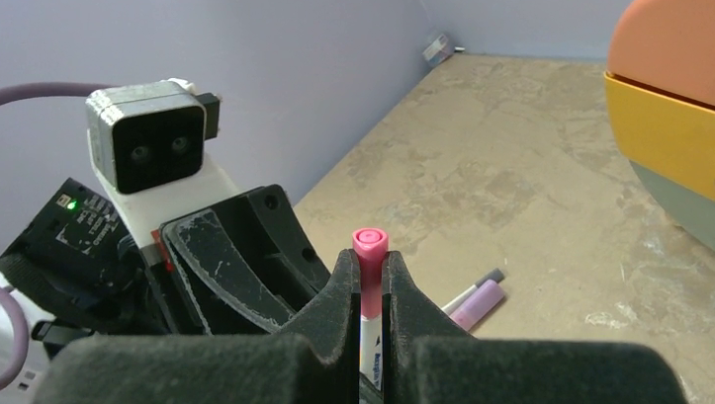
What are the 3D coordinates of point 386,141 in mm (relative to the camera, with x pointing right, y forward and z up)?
(51, 758, 106)

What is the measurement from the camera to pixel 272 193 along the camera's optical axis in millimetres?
215

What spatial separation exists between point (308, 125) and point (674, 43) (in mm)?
626

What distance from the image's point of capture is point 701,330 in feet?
1.031

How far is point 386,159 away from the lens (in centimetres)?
72.2

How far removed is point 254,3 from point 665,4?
1.998 ft

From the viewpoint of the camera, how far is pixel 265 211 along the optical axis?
20.9 cm

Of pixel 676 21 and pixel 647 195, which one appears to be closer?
pixel 676 21

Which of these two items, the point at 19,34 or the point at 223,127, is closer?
the point at 19,34

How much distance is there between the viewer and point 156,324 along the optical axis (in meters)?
0.248

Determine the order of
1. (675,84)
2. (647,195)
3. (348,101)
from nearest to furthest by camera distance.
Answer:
(675,84), (647,195), (348,101)

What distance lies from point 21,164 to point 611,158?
0.766 metres

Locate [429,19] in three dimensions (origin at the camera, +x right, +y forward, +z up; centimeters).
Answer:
(14.5, 85.5, 36.5)

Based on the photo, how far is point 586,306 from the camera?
0.377 m

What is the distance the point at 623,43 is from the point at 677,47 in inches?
1.67

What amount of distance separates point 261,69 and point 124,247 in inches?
21.63

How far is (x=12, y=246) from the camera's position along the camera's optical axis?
22.6 centimetres

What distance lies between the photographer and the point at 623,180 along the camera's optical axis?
1.449ft

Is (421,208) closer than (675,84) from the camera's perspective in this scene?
No

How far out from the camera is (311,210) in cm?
75.0

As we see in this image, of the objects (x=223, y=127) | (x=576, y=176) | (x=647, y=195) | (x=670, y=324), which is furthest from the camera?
(x=223, y=127)

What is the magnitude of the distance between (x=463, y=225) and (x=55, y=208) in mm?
417

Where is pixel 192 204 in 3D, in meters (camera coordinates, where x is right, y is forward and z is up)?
(-0.080, 0.211, -0.002)
